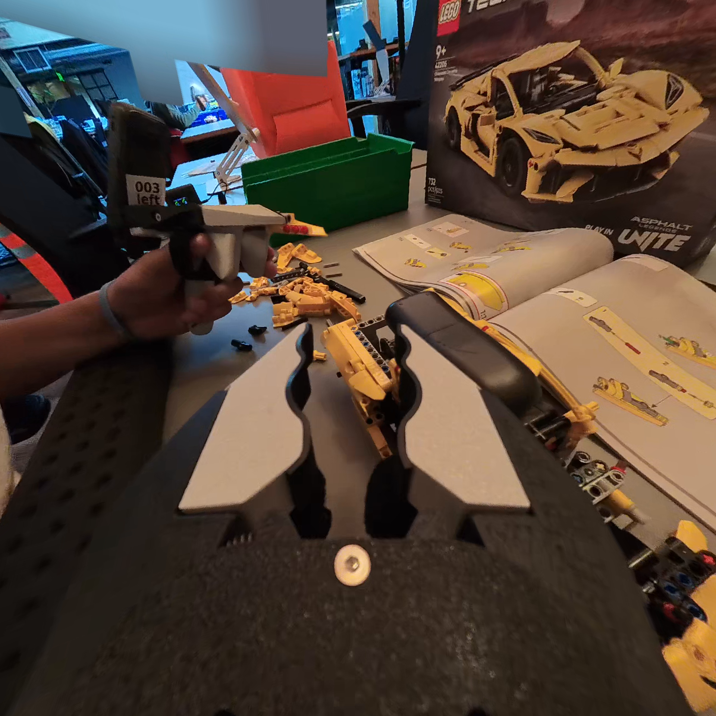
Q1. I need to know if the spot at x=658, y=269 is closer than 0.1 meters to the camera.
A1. no

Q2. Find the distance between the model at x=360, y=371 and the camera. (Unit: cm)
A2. 21.3 centimeters

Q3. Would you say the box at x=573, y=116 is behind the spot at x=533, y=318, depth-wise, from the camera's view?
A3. yes

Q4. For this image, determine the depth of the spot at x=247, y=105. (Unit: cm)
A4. 85.9 centimeters

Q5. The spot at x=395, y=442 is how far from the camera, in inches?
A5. 8.6 inches

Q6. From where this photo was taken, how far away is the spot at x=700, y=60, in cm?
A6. 24.5 centimeters

